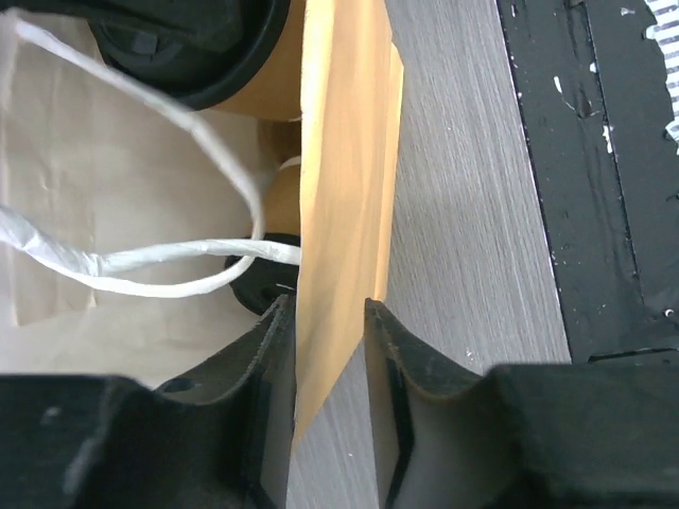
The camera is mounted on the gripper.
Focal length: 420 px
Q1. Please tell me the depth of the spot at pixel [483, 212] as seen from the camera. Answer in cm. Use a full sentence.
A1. The estimated depth of the spot at pixel [483, 212] from the camera is 36cm.

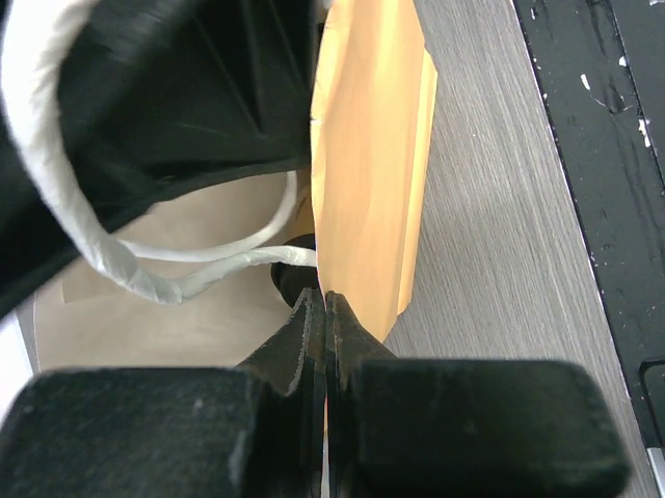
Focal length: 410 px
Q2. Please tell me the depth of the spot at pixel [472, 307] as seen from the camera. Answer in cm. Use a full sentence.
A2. The estimated depth of the spot at pixel [472, 307] from the camera is 37cm.

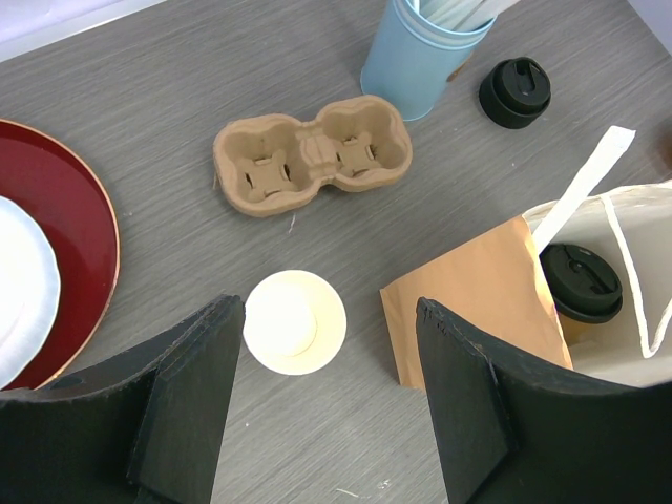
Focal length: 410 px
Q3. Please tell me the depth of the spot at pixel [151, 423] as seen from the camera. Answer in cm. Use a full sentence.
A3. The estimated depth of the spot at pixel [151, 423] from the camera is 8cm.

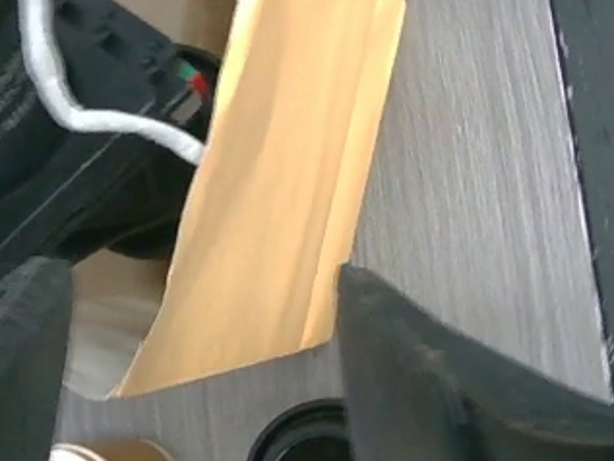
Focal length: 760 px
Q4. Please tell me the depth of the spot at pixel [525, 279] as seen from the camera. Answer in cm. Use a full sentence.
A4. The estimated depth of the spot at pixel [525, 279] from the camera is 43cm.

